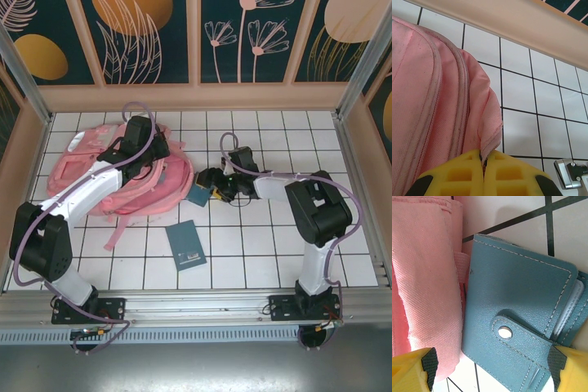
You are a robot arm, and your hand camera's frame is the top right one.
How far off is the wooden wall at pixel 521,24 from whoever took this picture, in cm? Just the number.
43.3

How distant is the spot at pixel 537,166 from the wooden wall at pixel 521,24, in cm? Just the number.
35.1

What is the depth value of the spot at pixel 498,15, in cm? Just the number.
40.4

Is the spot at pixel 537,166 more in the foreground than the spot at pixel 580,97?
yes

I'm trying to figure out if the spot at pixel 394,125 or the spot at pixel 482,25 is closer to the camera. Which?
spot at pixel 394,125

